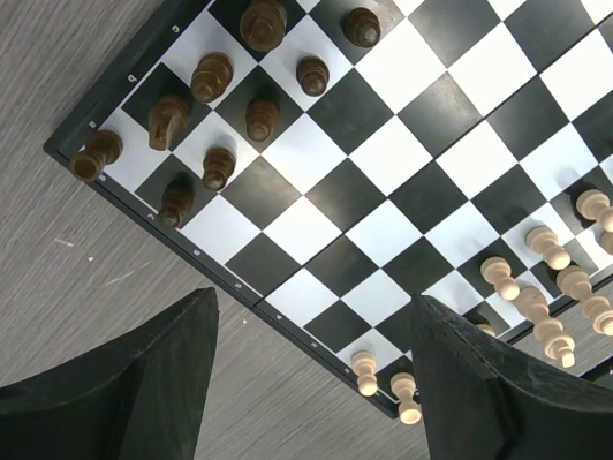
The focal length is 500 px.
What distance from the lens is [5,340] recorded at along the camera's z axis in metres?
0.33

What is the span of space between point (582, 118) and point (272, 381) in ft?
0.84

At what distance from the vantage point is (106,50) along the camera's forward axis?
24.6 centimetres

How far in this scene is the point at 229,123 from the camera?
0.25 meters

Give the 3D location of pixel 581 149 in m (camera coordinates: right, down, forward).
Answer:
(0.145, -0.042, 0.257)

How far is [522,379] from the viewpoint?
79mm

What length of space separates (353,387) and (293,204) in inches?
5.73

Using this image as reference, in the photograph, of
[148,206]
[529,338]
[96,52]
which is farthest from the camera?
[529,338]

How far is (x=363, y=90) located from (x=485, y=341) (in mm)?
168

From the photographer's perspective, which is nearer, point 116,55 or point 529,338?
point 116,55

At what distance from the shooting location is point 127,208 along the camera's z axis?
26.9 centimetres

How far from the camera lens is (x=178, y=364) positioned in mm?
109

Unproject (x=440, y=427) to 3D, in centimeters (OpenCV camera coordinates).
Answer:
(3.0, 4.4, 10.9)

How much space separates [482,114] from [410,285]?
0.11m

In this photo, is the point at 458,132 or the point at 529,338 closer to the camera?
the point at 458,132

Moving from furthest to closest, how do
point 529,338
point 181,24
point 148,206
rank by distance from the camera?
1. point 529,338
2. point 148,206
3. point 181,24

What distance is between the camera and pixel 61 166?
274mm

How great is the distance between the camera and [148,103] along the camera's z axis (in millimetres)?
242

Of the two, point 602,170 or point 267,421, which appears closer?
point 602,170

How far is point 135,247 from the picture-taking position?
0.983 feet

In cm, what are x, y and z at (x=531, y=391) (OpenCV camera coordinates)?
(3.3, 2.4, 7.2)

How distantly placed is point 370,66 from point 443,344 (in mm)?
164

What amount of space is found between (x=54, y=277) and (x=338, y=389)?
20.5 centimetres
